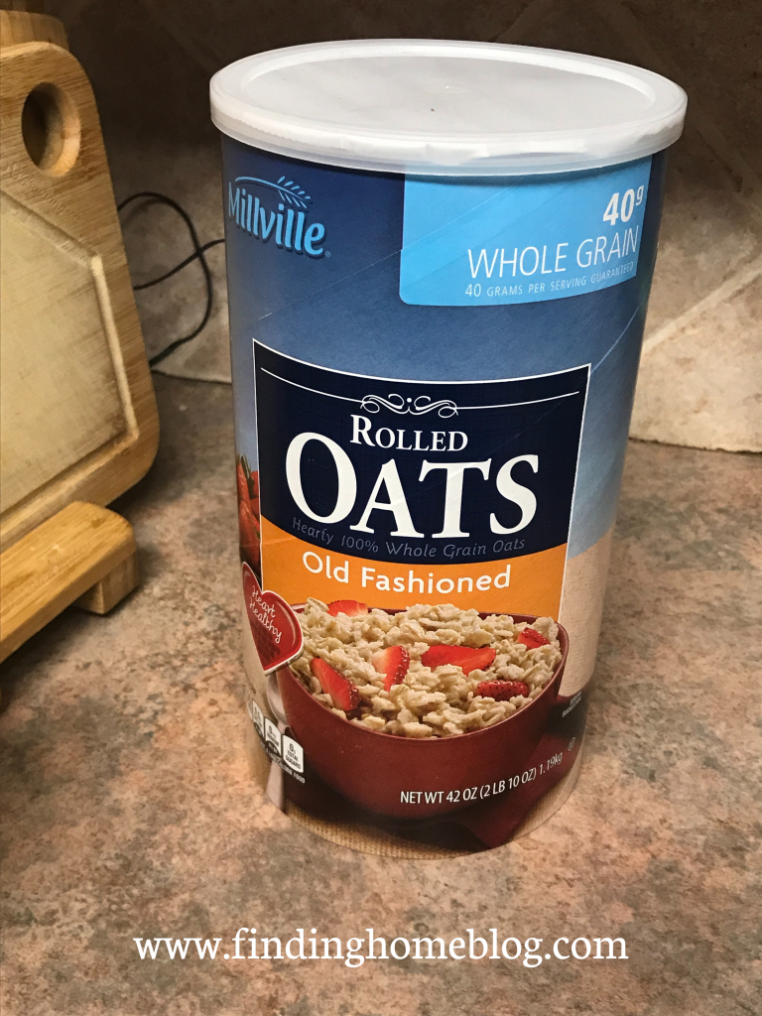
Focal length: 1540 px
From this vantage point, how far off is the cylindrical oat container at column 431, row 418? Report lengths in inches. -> 17.8 inches
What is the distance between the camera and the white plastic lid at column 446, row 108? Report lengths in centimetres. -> 44.9 centimetres
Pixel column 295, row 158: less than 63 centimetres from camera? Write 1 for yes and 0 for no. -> 1
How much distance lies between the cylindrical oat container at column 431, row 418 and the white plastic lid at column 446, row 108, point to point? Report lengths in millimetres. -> 91 millimetres
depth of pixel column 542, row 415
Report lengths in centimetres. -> 46.0 centimetres
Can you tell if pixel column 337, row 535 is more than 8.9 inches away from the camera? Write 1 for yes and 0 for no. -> 1
